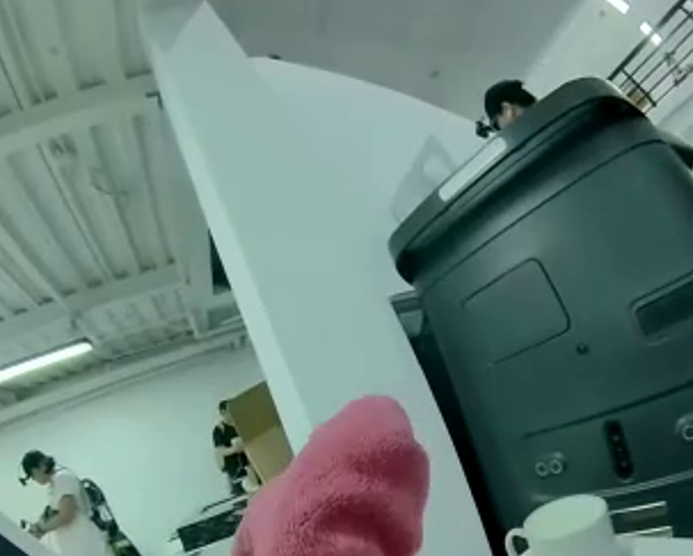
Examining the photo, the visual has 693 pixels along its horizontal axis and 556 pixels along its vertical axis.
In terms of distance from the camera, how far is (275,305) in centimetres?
61.7

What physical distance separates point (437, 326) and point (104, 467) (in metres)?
4.10

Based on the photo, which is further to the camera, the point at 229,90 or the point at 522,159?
the point at 229,90

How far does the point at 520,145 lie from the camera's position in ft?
1.72

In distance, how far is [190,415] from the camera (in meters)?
3.49

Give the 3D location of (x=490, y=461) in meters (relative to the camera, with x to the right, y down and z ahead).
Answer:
(0.292, 0.331, 0.594)

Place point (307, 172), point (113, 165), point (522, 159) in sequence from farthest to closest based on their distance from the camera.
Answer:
point (113, 165), point (307, 172), point (522, 159)

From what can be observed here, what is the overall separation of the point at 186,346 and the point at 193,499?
183.2 cm

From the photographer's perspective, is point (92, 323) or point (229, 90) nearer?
point (229, 90)

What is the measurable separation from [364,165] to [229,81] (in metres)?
1.76

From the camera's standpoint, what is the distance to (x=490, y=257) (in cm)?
60.8

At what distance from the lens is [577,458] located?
464mm

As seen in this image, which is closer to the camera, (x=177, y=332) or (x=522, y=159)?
(x=522, y=159)

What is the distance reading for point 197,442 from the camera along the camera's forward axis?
3.35 metres

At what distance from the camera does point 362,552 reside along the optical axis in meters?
0.07

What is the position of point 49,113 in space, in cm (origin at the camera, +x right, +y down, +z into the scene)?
(-139.8, -94.7, 138.7)

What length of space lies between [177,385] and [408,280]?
3756 millimetres

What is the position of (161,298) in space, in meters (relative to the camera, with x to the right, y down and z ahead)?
(-1.855, 0.129, 3.233)

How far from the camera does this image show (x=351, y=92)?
3136 mm

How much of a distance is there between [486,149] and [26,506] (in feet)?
16.32

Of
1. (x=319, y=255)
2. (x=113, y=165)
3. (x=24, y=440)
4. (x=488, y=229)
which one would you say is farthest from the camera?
(x=24, y=440)

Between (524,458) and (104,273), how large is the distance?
323.7 cm

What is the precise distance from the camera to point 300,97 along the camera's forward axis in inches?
113.67
